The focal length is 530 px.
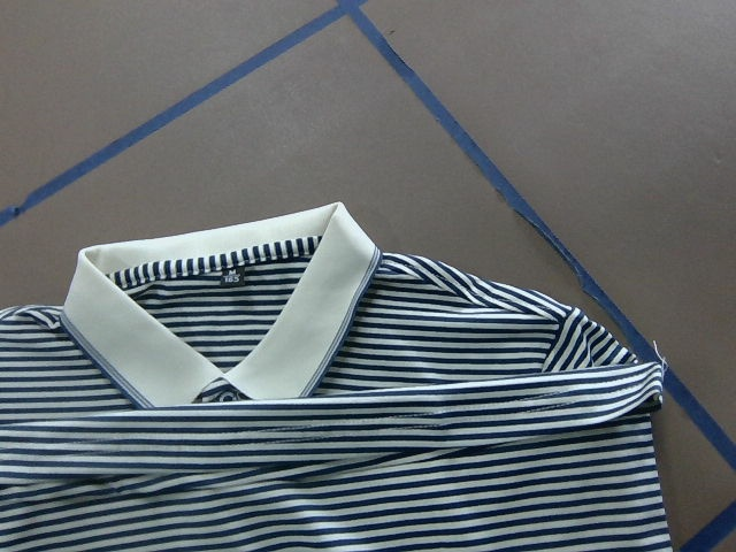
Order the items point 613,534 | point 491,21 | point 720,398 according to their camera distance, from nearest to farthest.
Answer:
point 613,534, point 720,398, point 491,21

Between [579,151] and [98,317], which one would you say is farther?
[579,151]

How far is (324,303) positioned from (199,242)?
89 millimetres

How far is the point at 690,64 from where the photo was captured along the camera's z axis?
36.5 centimetres

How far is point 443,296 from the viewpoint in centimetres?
32.2

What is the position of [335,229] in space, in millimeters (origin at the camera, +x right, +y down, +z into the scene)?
(-21, -27, 326)

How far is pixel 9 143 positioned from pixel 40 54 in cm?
7.2

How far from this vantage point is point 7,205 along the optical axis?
34.8cm

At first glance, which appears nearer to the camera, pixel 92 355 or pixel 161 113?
pixel 92 355

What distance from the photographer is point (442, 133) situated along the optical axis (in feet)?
1.164

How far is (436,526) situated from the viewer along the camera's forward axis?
28.3 cm

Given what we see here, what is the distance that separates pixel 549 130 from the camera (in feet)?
1.158

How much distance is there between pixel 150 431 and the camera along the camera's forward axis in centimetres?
29.4

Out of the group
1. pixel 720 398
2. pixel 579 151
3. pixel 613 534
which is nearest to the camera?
pixel 613 534

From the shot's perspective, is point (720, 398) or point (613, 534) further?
point (720, 398)

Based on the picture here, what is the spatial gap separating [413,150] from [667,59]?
190mm

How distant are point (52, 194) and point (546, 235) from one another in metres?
0.322

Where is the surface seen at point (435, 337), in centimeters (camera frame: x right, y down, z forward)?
(3.9, 3.7, 31.4)

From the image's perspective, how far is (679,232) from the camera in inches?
13.04

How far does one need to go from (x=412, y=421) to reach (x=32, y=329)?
0.230 metres

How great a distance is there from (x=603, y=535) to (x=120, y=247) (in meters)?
0.321

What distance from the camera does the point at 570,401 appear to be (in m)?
0.289

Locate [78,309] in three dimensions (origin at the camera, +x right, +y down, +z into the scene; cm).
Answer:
(-17.3, 2.1, 31.6)
